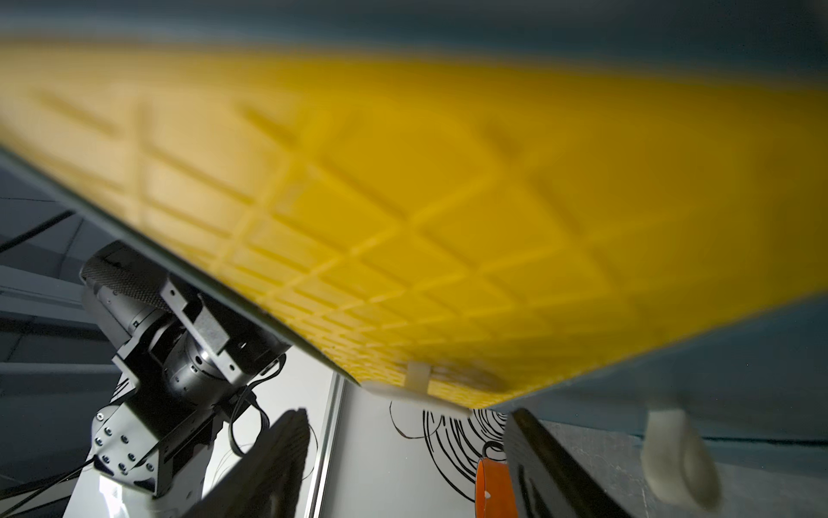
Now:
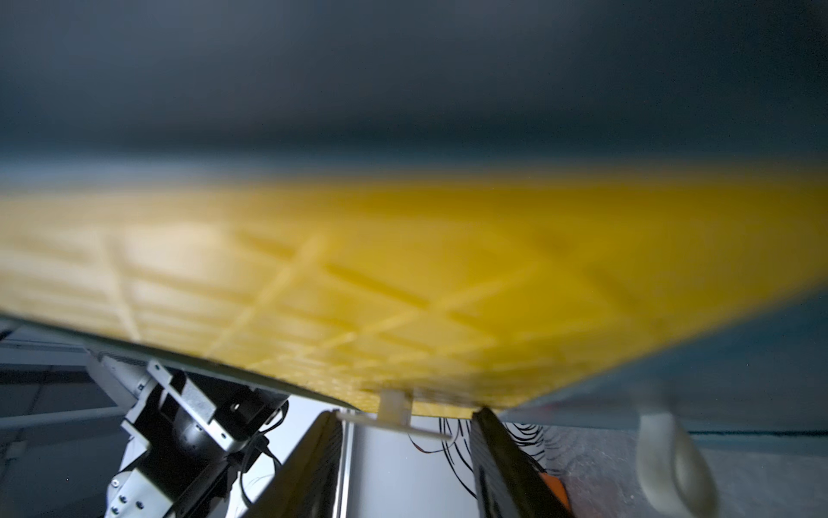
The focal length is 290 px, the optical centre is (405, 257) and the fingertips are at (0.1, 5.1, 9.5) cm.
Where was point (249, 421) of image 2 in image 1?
[255, 360]
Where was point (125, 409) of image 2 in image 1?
[117, 345]
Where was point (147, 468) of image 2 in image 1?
[135, 404]
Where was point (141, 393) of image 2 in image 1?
[135, 329]
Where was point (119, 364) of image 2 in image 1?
[116, 297]
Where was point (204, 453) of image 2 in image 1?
[193, 397]
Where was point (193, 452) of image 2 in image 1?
[183, 394]
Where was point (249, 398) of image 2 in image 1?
[257, 337]
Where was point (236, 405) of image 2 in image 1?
[243, 344]
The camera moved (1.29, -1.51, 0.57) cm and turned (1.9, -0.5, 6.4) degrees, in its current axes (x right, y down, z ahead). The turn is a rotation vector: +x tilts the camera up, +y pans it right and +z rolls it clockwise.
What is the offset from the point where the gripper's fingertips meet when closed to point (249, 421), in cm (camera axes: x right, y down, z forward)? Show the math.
Same point in image 1: (255, 360)
Lens distortion: small, but non-square pixels can throw off triangulation
Depth by eye ≈ 14.7 cm
Right of the camera ≈ -8.0 cm
Down from the camera ≈ 7.8 cm
Offset = (right, down, depth) − fingertips = (-8.0, 7.8, 14.7) − (0.1, 5.1, 9.5) = (-8.1, 2.7, 5.2) cm
Would the fingertips close on that exact spot? no
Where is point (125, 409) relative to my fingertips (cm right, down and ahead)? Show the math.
Same point in image 1: (117, 345)
Lens distortion: small, but non-square pixels can throw off triangulation
Depth by eye ≈ 21.2 cm
Right of the camera ≈ -20.6 cm
Down from the camera ≈ 10.4 cm
Offset = (right, down, depth) − fingertips = (-20.6, 10.4, 21.2) − (0.1, 5.1, 9.5) = (-20.7, 5.3, 11.7) cm
Would the fingertips close on that exact spot? no
